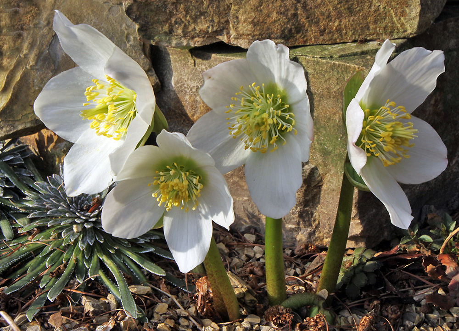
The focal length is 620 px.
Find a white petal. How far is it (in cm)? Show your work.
Pixel: (274, 179)
Opposite edges: (268, 215), (281, 145)
Size in the image = sqrt((281 - 268)**2 + (215 - 145)**2) = 71 px
Physical size ~ 2.8 cm
Depth = focal length * physical size / size in the image = 620 * 2.8 / 71 = 24.5 cm
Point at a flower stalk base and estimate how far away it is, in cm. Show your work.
Pixel: (337, 238)
Opposite edges: (329, 296), (346, 176)
Size in the image = sqrt((346 - 329)**2 + (296 - 176)**2) = 121 px
Physical size ~ 5.5 cm
Depth = focal length * physical size / size in the image = 620 * 5.5 / 121 = 28.2 cm
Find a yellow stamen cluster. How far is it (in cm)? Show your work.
Pixel: (259, 118)
Opposite edges: (232, 97), (285, 139)
Size in the image = sqrt((285 - 232)**2 + (139 - 97)**2) = 68 px
Physical size ~ 2.7 cm
Depth = focal length * physical size / size in the image = 620 * 2.7 / 68 = 24.6 cm
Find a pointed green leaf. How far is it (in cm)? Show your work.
Pixel: (122, 288)
Opposite edges: (106, 255), (136, 317)
Size in the image = sqrt((136 - 106)**2 + (317 - 255)**2) = 69 px
Physical size ~ 3.5 cm
Depth = focal length * physical size / size in the image = 620 * 3.5 / 69 = 31.4 cm
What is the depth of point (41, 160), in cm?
40.5
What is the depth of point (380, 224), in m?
0.335
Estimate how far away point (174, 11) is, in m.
0.319
